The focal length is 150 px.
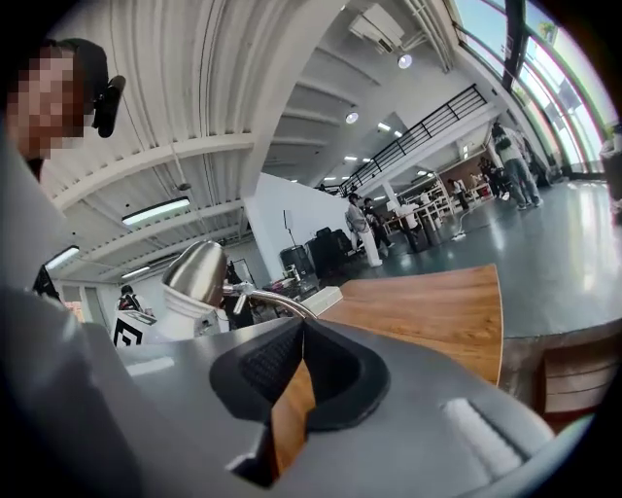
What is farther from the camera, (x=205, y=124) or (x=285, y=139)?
(x=285, y=139)

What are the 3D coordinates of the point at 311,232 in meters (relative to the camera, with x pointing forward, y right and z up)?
(4.184, 0.090, 0.383)

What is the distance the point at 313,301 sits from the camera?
88.5cm

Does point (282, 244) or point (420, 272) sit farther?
point (282, 244)

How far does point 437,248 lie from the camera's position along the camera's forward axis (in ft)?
6.935

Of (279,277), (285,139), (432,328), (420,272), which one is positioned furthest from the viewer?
(285,139)

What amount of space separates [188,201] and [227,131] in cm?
126.8

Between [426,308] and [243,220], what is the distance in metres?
4.516

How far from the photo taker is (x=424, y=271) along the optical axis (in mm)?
1662

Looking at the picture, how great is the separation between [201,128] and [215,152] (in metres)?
0.486

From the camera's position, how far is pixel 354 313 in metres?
0.681

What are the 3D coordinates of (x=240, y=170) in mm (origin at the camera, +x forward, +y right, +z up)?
(2388, -1243, 1389)

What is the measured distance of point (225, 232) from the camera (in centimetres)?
449.5

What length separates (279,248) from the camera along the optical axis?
3.565 metres

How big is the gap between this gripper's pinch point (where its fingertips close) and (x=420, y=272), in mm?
2232

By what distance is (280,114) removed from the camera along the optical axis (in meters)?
1.326

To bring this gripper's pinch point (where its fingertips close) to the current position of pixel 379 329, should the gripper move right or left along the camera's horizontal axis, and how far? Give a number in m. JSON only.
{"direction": "right", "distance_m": 0.276}

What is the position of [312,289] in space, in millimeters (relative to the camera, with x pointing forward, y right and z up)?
(1699, 49, -510)

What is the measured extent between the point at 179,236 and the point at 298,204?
12.216 ft

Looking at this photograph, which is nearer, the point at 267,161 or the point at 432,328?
the point at 432,328

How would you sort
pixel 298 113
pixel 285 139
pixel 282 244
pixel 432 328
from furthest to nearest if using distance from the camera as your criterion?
pixel 285 139 > pixel 298 113 > pixel 282 244 > pixel 432 328

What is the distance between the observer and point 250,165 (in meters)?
2.048

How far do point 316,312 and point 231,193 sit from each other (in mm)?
3159

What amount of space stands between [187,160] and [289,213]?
2050mm

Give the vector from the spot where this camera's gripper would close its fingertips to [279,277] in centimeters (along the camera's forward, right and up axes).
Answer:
(281.4, -58.1, -58.6)

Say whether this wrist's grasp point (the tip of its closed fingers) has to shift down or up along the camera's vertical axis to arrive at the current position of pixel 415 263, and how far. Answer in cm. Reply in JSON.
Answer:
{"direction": "down", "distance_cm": 22.1}

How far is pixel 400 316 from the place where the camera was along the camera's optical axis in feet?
1.603
